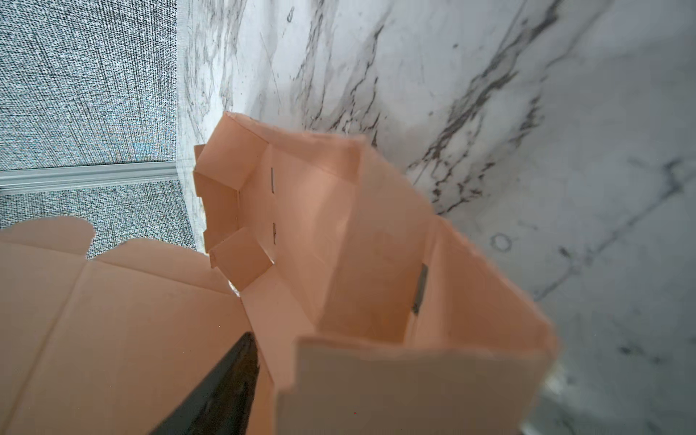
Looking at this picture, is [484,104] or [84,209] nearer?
[484,104]

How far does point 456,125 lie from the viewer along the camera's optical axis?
82 millimetres

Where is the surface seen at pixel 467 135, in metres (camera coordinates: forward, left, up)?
(0.080, -0.042, 0.023)

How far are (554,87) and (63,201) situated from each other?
0.949 meters

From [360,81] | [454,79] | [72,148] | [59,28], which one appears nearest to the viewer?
[454,79]

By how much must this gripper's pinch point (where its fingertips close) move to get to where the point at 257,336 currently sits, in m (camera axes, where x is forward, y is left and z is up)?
(0.039, 0.045, -0.014)

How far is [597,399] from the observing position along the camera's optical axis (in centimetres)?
6.6

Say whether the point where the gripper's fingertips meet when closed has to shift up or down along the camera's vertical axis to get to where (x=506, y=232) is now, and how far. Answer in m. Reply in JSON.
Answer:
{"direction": "up", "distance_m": 0.044}

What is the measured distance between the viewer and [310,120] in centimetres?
14.7

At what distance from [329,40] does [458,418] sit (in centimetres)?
14.6

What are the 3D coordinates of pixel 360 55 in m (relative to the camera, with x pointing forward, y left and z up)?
(0.109, -0.010, 0.065)

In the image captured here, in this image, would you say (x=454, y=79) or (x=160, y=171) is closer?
(x=454, y=79)

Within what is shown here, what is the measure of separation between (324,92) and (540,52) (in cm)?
9.5

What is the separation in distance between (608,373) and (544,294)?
2.1 centimetres

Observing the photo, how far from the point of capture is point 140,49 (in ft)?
1.415

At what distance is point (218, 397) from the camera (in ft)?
0.224

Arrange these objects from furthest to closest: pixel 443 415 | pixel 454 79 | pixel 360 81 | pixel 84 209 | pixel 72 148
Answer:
pixel 84 209
pixel 72 148
pixel 360 81
pixel 454 79
pixel 443 415

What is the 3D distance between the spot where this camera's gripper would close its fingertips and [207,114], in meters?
0.352

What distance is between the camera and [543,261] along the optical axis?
6.9 centimetres

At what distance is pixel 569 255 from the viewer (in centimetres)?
6.5

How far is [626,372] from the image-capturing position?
0.198 feet

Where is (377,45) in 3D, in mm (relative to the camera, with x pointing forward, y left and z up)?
(101, -16, 64)

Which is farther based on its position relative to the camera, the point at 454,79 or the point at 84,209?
the point at 84,209

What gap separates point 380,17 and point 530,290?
10.6 cm

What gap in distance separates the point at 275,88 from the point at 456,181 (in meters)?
0.144

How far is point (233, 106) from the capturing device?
0.250 meters

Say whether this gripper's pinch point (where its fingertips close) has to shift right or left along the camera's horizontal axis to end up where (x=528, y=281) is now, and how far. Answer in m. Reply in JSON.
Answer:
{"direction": "right", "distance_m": 0.056}
